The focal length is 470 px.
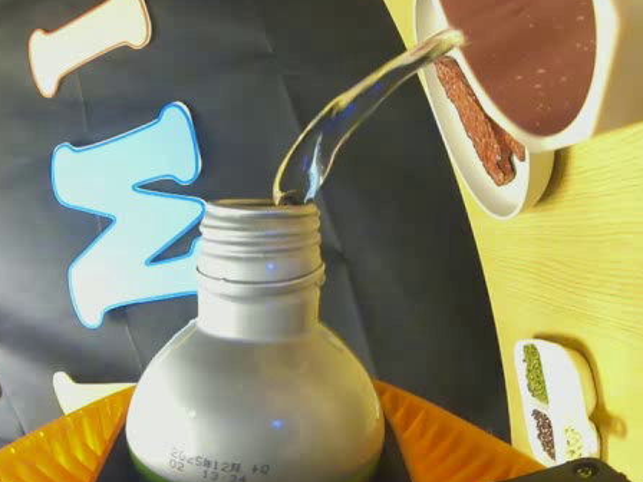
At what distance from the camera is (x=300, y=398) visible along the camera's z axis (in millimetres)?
95

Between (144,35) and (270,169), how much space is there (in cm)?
35.4

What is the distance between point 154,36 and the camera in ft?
2.154

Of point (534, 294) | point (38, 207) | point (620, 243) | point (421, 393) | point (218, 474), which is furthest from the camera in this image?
point (38, 207)

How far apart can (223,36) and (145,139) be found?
217 mm

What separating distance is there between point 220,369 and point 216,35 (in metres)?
0.679

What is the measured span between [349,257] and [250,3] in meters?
0.460

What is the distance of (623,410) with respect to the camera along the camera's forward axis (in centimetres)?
23.4

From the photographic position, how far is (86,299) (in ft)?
2.184

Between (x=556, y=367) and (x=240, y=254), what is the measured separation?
28.5 cm

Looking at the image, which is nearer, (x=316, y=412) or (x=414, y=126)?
(x=316, y=412)

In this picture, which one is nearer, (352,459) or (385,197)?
(352,459)

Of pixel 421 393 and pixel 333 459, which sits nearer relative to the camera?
pixel 333 459

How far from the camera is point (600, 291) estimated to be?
24.7 centimetres

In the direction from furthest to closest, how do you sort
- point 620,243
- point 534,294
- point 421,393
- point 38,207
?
point 38,207
point 421,393
point 534,294
point 620,243

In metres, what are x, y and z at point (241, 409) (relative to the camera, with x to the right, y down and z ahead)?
(-0.015, 0.041, 0.091)

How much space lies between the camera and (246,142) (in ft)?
2.049

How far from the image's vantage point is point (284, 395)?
0.094m

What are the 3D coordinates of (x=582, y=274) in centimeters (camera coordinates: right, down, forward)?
(16.5, 2.8, 26.5)

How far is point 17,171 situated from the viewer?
2.324 ft

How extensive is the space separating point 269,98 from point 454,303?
40.0cm

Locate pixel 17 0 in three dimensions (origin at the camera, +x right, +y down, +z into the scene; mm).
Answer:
(-637, -584, 724)

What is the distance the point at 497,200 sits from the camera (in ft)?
1.046
